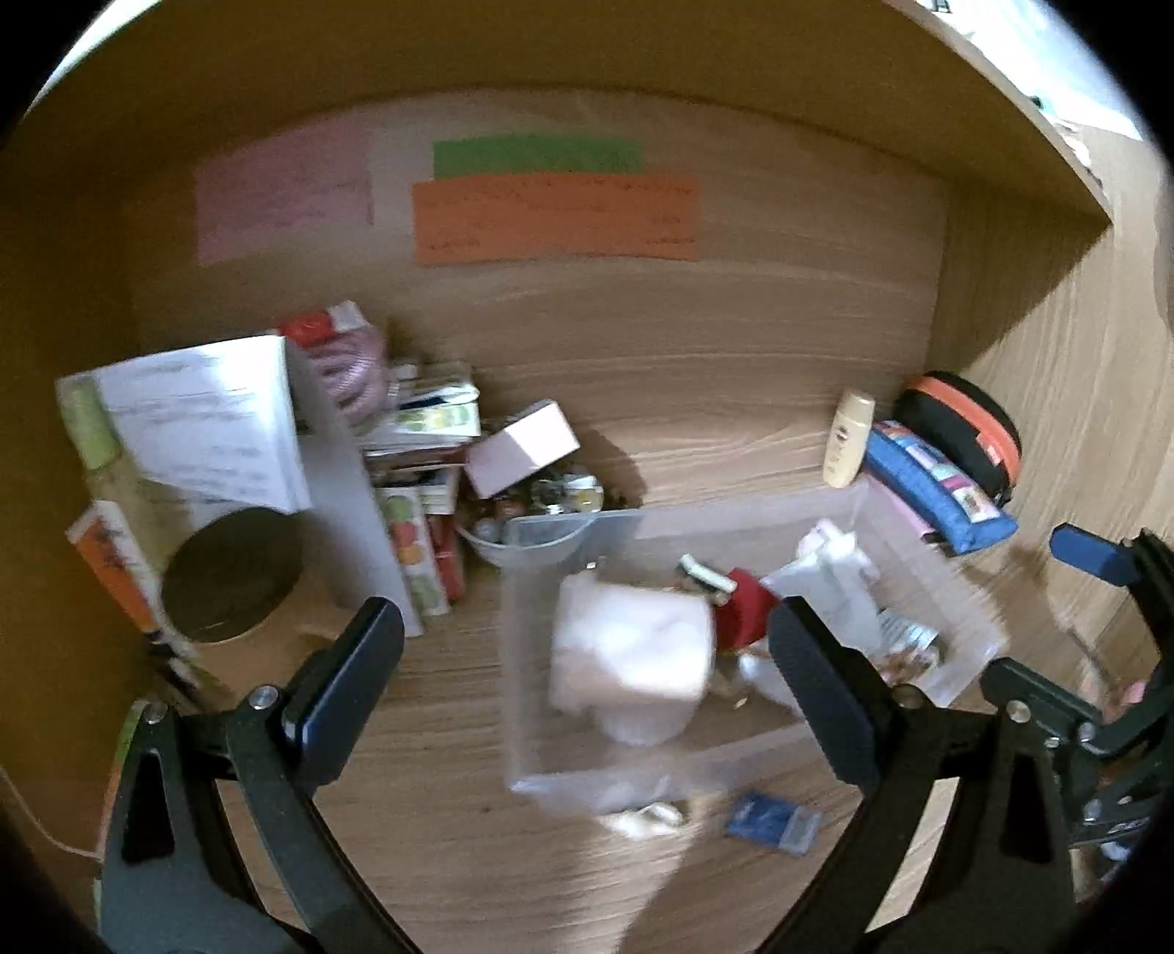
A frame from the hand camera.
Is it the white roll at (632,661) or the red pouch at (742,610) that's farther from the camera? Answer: The red pouch sits farther back.
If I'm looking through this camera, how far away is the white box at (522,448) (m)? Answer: Around 0.284 meters.
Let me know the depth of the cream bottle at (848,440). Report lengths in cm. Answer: Close to 38.8 centimeters.
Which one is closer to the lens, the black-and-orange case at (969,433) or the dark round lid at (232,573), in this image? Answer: The dark round lid is nearer.
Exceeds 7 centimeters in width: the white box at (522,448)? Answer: no
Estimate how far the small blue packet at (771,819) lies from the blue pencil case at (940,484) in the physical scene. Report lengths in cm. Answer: About 31.4 centimeters.
